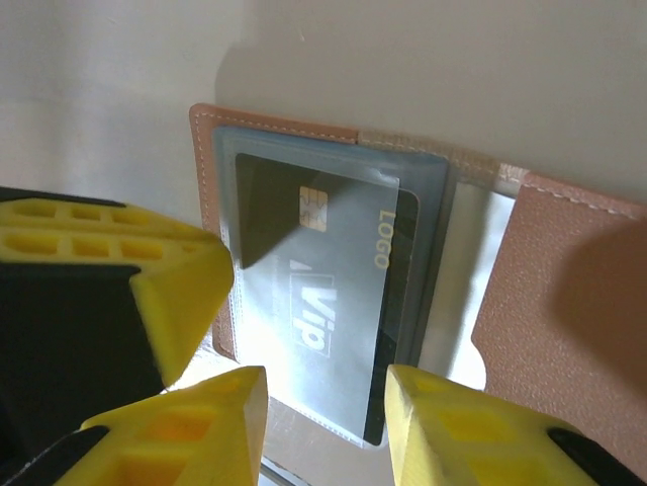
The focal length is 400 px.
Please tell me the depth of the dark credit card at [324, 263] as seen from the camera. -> 107 mm
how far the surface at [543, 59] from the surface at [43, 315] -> 113 mm
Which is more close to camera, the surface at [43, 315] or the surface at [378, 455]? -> The surface at [43, 315]
